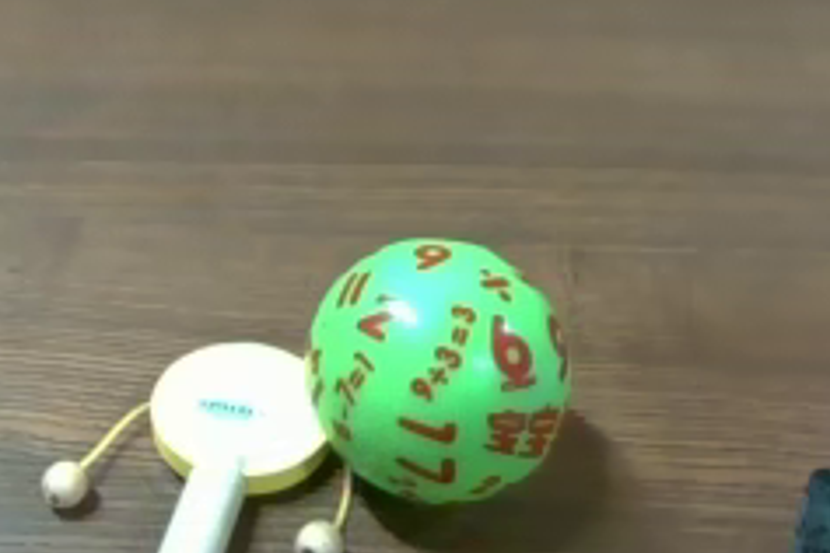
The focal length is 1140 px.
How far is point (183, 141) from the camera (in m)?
0.435
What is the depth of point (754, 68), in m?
0.483
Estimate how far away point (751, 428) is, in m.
0.321
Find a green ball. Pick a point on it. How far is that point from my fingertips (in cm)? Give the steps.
Where the fingertips would meet: at (238, 524), depth: about 9.5 cm
Green ball: at (439, 351), depth: about 26.2 cm
Forward = object depth - fingertip depth = 26.2 - 9.5 = 16.7 cm
Right of the fingertips: about 4.4 cm
Down from the fingertips: about 1.9 cm
Total distance = sqrt(forward^2 + right^2 + down^2) = sqrt(16.7^2 + 4.4^2 + 1.9^2) = 17.4 cm
